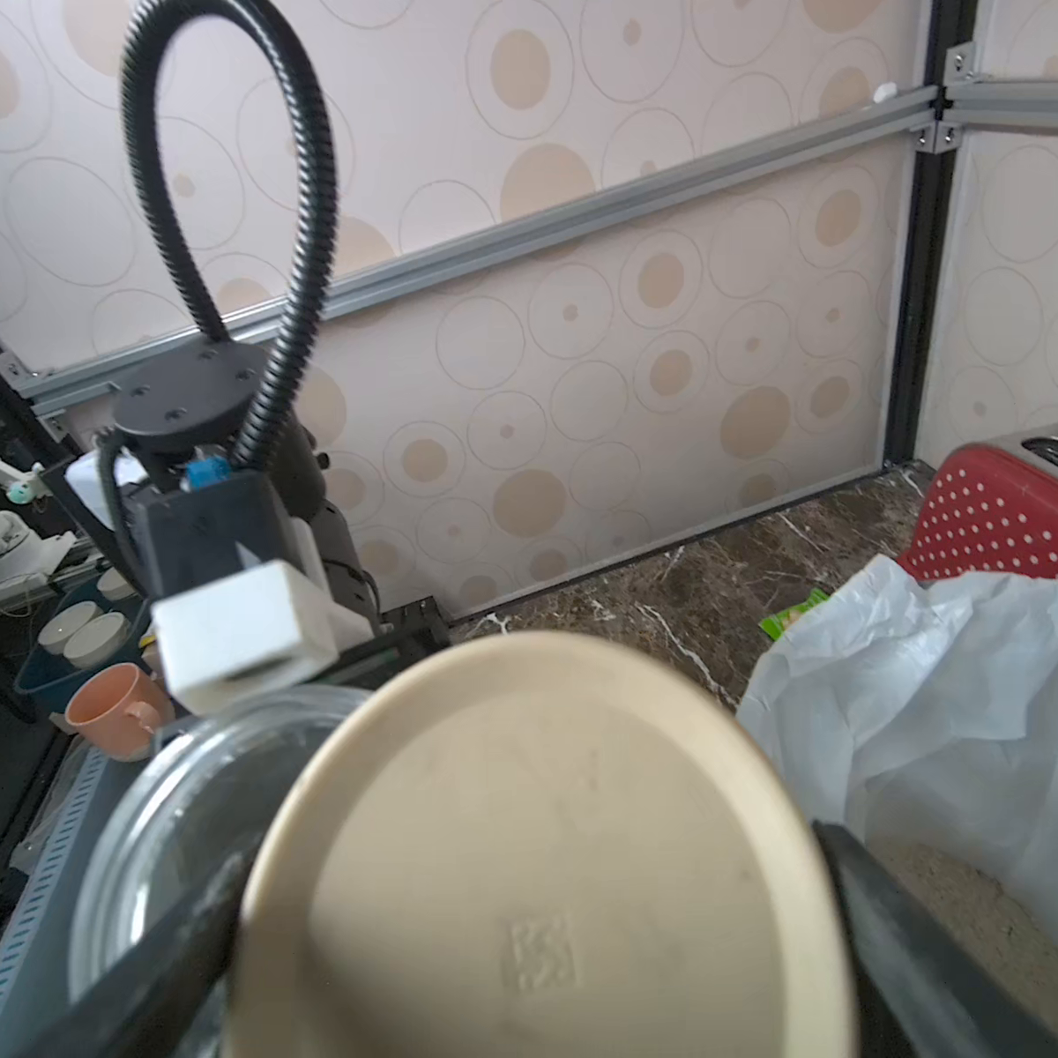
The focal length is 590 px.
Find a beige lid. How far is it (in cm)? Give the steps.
Pixel: (541, 868)
Edge pixels: (264, 845), (815, 845)
Apparent size = 815 - 264 = 551 px
Physical size ≈ 6.9 cm
Distance = focal length * physical size / apparent size = 590 * 6.9 / 551 = 7.4 cm
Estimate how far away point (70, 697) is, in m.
0.79
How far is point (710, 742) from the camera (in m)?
0.08
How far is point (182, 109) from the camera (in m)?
0.53
